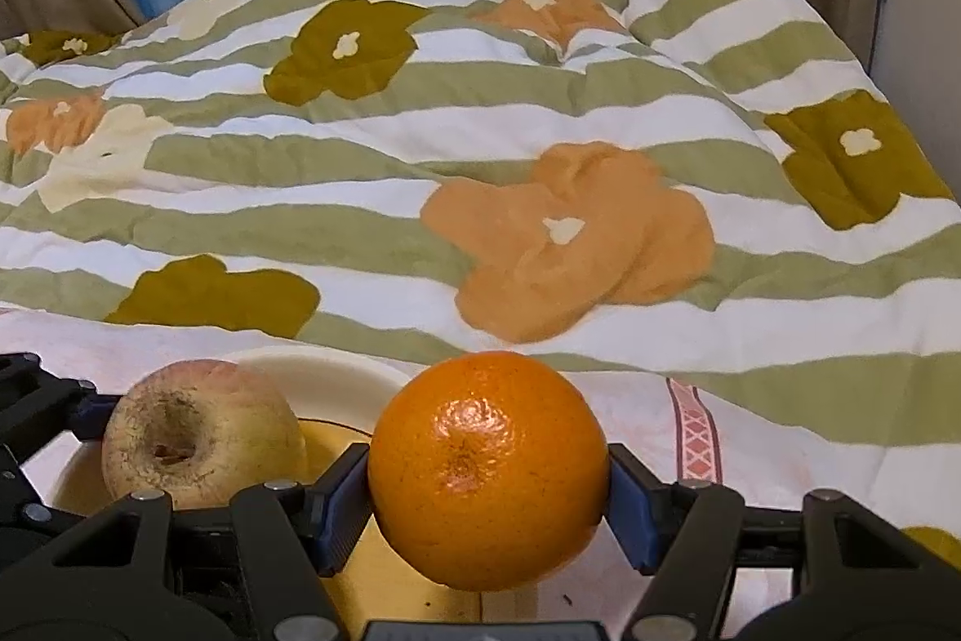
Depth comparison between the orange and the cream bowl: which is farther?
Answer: the cream bowl
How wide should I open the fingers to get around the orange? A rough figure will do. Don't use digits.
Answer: five centimetres
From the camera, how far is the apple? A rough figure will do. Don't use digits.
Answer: eighteen centimetres
